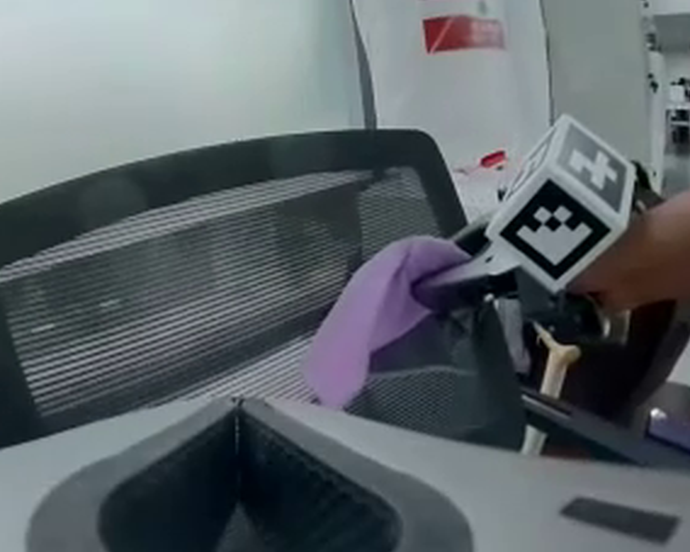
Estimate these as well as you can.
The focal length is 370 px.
- Of the two, the spot at pixel 491,178 and the spot at pixel 188,178, which one is farther back?
- The spot at pixel 491,178
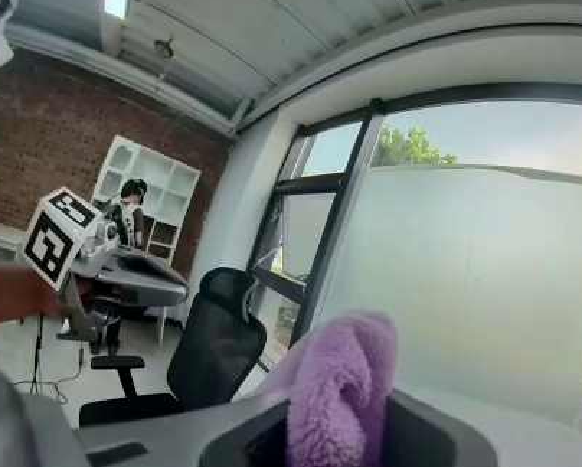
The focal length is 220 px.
- Of the two, the spot at pixel 445,264 and the spot at pixel 296,202, which one is farther back?
- The spot at pixel 296,202
